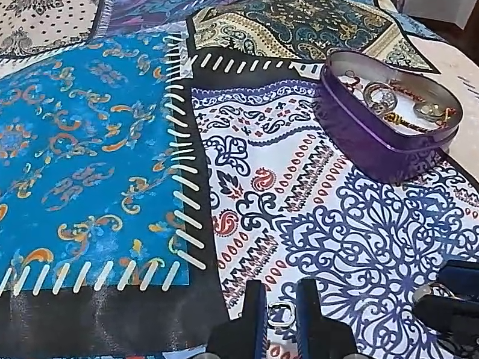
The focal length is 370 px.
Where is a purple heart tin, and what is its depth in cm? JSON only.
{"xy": [388, 132], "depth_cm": 18.7}
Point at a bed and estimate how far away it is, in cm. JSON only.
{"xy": [41, 147], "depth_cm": 19.8}
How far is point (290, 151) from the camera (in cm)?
22.0
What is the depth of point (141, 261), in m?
0.152
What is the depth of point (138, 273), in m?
0.149
